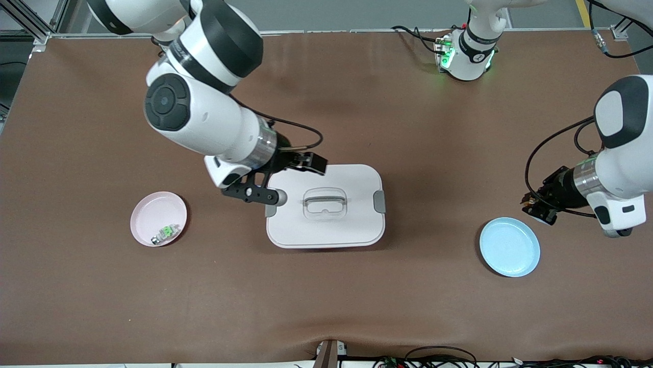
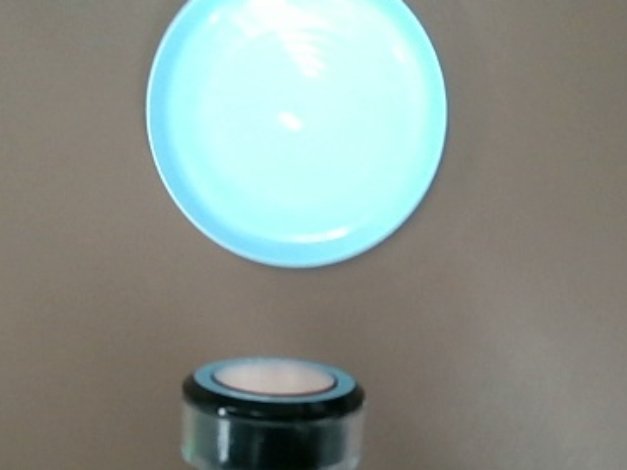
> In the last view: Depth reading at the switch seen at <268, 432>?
0.114 m
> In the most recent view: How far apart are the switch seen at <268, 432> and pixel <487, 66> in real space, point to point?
0.368 m
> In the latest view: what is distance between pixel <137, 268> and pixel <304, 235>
0.117 m
